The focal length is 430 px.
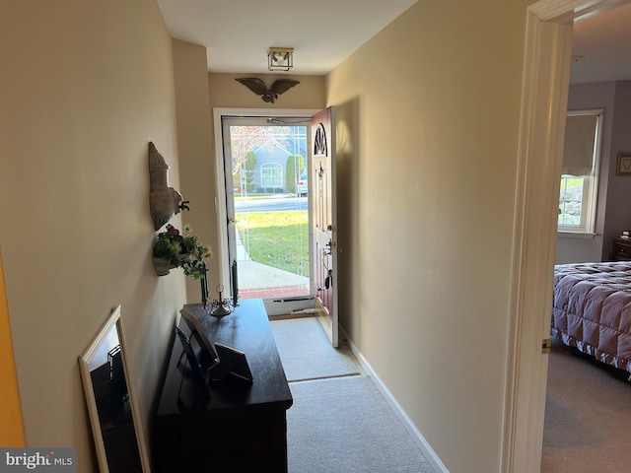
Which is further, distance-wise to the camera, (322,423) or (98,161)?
(322,423)

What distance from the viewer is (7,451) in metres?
0.63

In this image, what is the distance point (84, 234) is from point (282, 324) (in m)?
3.59

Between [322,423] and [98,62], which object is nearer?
[98,62]

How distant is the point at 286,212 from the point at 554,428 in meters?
3.06

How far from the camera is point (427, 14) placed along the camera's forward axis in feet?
7.18

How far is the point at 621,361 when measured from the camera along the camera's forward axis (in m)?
3.12

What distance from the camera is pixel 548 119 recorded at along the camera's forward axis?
146 centimetres

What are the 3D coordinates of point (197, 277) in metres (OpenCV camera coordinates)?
(-0.63, 0.22, 2.26)

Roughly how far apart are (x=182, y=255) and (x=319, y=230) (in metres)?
2.31

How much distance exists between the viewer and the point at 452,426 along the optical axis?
210 centimetres

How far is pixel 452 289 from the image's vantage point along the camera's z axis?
2.06m

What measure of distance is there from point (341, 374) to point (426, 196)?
5.70ft

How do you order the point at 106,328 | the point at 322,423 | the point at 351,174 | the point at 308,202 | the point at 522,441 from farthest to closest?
the point at 308,202, the point at 351,174, the point at 322,423, the point at 522,441, the point at 106,328

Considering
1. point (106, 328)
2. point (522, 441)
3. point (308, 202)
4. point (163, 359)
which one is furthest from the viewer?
point (308, 202)

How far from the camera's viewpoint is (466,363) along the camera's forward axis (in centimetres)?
196

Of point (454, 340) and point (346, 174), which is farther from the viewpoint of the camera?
point (346, 174)

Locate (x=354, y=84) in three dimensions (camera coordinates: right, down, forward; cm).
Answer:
(31, -122, 340)

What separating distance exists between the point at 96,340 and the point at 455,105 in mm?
1735

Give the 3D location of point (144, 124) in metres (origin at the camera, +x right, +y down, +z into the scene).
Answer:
(-0.70, -0.46, 1.75)

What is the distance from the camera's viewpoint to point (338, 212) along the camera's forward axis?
4.07 metres

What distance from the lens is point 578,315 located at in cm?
351

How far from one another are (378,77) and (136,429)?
2530 mm
